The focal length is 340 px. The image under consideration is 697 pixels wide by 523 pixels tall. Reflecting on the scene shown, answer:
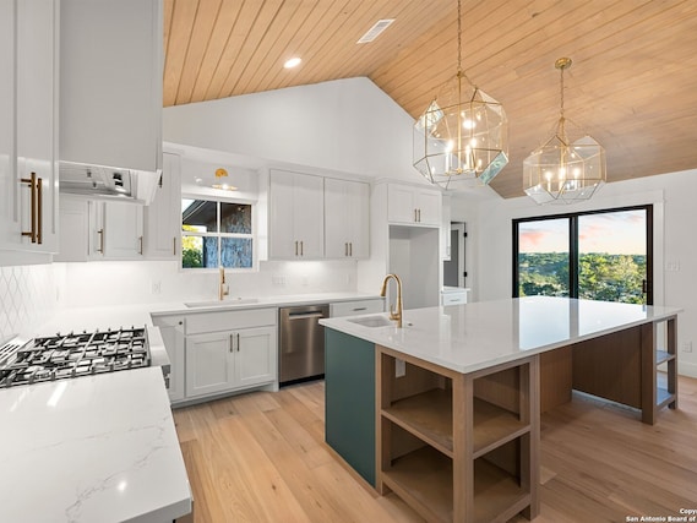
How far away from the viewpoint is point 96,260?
2744 mm

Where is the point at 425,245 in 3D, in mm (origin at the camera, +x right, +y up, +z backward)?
(1078, 223, -4852)

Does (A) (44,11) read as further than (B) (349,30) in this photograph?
No

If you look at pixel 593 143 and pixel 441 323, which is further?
pixel 593 143

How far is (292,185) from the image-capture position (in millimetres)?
3767

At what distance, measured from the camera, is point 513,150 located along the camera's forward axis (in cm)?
450

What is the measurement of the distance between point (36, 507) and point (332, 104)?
403 cm

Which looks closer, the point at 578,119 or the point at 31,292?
the point at 31,292

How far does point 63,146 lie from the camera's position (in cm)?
119

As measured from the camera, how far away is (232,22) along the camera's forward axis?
2102mm

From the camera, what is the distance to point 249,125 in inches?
132

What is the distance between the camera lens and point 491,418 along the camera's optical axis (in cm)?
186

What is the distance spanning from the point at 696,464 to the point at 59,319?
14.5ft

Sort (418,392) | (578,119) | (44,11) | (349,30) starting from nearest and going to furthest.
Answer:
(44,11), (418,392), (349,30), (578,119)

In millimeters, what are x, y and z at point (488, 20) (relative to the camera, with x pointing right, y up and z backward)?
(1217, 2110, -3038)

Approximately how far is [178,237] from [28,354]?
181cm

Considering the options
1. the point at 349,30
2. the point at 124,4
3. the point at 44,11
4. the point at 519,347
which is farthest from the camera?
the point at 349,30

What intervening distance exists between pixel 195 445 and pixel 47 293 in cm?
148

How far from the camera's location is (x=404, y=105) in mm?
4519

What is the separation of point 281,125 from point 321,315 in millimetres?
2031

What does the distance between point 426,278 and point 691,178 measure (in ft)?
10.2

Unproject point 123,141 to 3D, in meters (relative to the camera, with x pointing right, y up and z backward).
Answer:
(-0.85, 0.45, -1.27)

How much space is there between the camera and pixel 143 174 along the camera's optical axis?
4.69 ft
